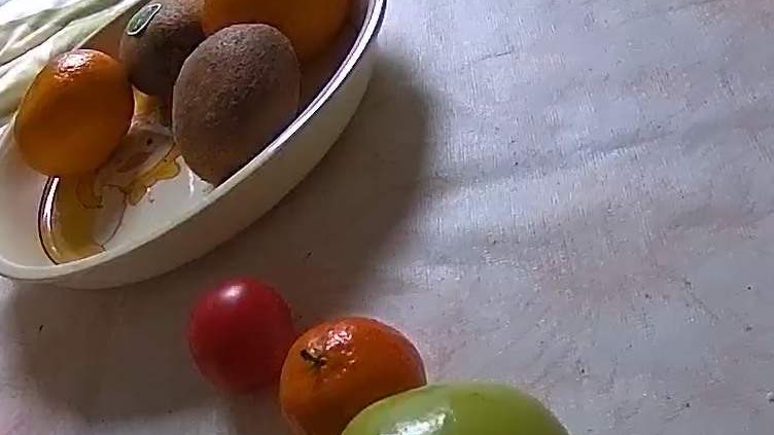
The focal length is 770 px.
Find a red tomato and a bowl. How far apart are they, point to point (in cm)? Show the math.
Red tomato: at (241, 330), depth ≈ 20.8 cm
Bowl: at (138, 242), depth ≈ 22.5 cm
Gap across the image ≈ 4.8 cm
Depth gap = 22.5 - 20.8 = 1.7 cm
Distance = sqrt(gap across the image^2 + depth gap^2) = sqrt(4.8^2 + 1.7^2) = 5.1 cm
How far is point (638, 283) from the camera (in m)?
0.202
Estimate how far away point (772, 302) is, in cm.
18.6
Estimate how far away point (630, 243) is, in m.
0.211
